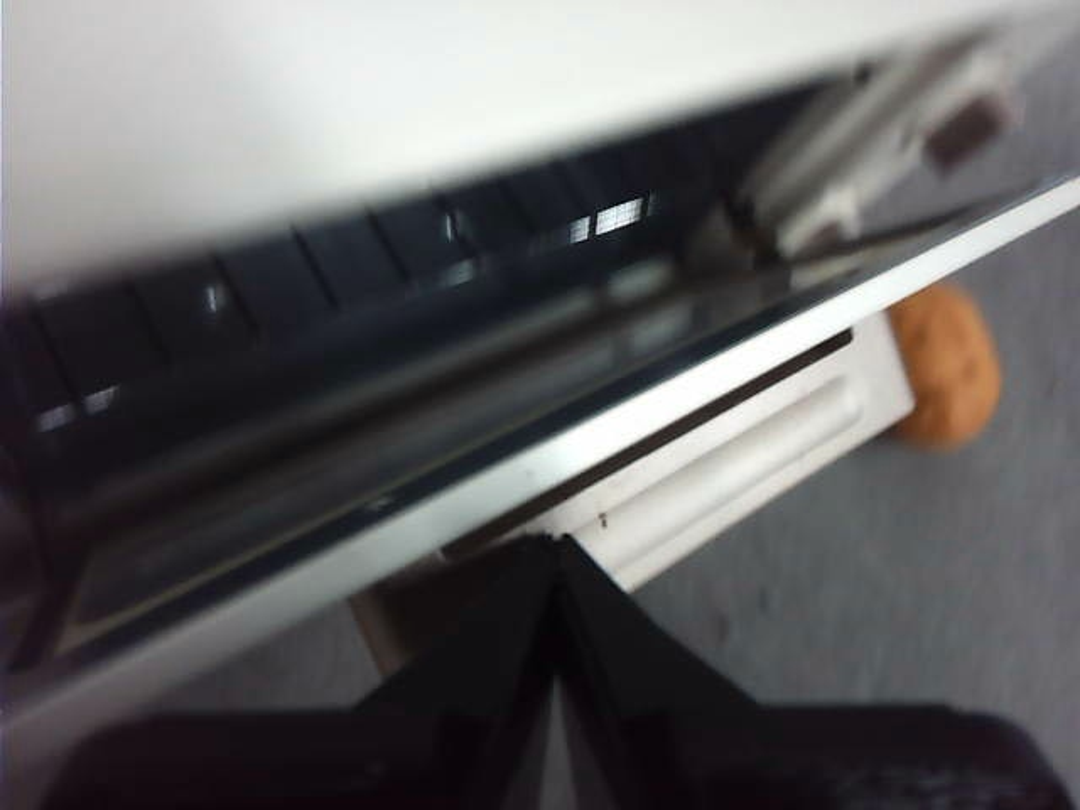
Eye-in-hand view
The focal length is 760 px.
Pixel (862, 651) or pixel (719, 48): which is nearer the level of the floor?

Pixel (862, 651)

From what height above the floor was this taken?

Around 29.1cm

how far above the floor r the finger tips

Around 17.2cm

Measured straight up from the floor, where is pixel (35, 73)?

Around 19.4cm

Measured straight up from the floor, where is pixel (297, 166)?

Around 19.5cm

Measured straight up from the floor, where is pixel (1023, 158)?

Around 0.0cm

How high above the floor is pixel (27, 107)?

Around 19.4cm

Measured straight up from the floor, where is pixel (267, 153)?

Around 19.5cm

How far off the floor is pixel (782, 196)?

Around 9.4cm

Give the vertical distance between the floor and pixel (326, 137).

Around 19.5cm

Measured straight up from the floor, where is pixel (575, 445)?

Around 16.6cm

